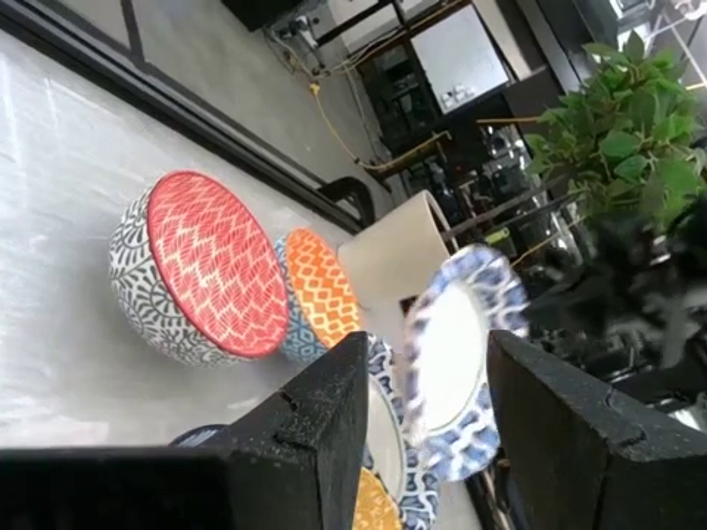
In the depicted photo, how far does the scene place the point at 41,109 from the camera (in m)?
0.292

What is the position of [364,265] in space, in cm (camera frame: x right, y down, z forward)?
(1.5, 0.1, 61.3)

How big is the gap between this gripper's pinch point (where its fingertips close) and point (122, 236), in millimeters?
197

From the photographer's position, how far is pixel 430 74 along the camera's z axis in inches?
158.49

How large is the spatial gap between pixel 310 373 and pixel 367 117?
4.438m

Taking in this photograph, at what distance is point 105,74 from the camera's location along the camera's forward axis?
34.2 cm

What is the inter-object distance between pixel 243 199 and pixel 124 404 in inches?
9.83

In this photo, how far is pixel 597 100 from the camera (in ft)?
1.727

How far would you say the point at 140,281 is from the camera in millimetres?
240

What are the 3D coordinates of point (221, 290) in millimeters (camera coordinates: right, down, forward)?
(-92, 18, 344)

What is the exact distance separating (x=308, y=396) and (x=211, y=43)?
8.677 ft

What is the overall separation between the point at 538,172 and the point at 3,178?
1.860 feet

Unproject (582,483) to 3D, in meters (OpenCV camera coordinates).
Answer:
(0.032, 0.030, 0.064)

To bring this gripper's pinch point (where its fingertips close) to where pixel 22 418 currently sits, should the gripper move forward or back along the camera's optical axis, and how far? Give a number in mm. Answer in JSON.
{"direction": "forward", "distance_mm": 105}

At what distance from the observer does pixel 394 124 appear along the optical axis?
13.574 ft

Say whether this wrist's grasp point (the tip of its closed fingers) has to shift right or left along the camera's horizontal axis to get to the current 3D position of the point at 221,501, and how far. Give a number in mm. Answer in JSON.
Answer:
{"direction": "left", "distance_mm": 27}

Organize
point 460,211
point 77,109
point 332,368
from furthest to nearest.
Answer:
point 460,211
point 77,109
point 332,368

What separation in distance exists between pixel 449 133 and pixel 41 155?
378.4cm

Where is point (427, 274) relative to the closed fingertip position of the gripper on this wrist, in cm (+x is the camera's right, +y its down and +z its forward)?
(7.6, -0.8, 48.1)

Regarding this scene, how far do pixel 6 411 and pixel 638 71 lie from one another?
0.606m

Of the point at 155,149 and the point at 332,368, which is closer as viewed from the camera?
the point at 332,368

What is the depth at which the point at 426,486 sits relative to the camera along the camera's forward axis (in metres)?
0.450

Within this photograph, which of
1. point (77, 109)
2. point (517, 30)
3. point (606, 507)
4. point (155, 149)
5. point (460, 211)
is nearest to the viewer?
point (606, 507)

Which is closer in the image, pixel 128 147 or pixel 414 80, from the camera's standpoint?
pixel 128 147

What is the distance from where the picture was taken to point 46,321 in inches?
9.51

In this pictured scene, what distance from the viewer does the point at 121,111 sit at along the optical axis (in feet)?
1.175

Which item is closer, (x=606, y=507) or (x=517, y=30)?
(x=606, y=507)
